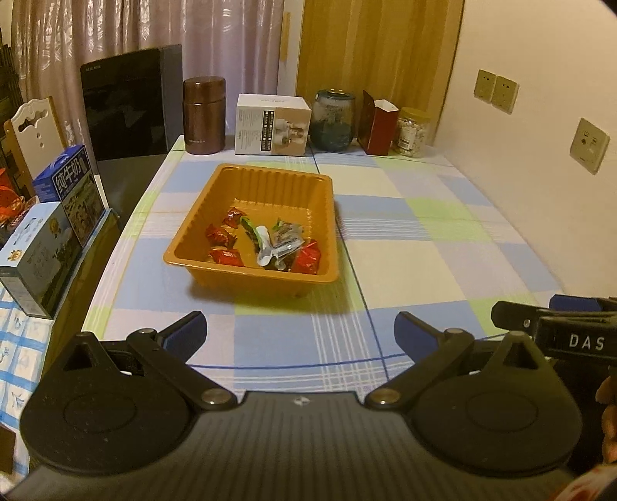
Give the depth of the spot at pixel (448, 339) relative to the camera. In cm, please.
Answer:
Approximately 8.5 centimetres
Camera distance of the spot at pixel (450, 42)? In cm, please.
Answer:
Approximately 66.3 centimetres
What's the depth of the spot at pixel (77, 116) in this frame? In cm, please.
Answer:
Approximately 131.6 centimetres
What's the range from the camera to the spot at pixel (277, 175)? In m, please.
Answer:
Approximately 0.523 metres
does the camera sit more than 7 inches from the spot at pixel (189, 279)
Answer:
Yes
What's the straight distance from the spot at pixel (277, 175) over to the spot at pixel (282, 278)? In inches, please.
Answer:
Approximately 10.2 inches
